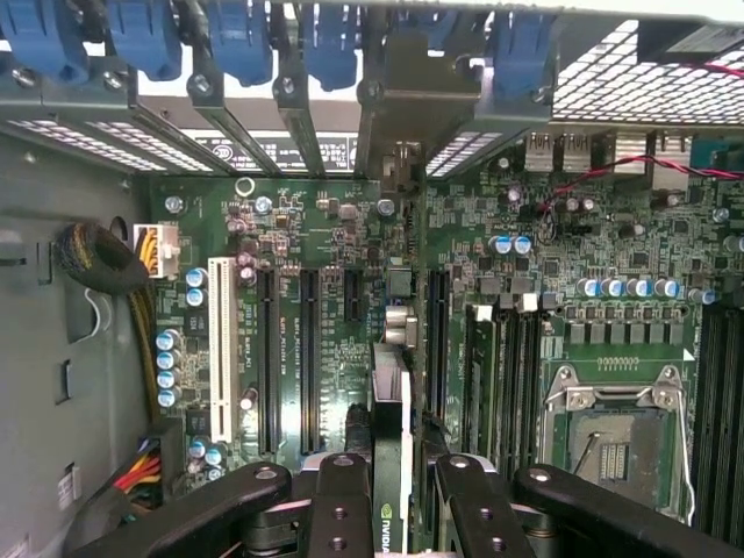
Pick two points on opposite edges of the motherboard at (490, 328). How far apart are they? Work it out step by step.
Actual size ≈ 27.4 cm
Endpoints: (158, 305), (699, 343)
Size in pixels = √((699 - 158)² + (343 - 305)²) = 542 px
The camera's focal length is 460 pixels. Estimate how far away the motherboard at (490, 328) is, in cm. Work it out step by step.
Depth = focal length · actual size / size in pixels = 460 · 27.4 / 542 = 23.3 cm
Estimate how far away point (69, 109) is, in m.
0.109
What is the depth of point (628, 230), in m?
0.221
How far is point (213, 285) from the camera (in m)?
0.208
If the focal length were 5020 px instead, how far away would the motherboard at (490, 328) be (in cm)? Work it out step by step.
Depth = focal length · actual size / size in pixels = 5020 · 27.4 / 542 = 253.8 cm
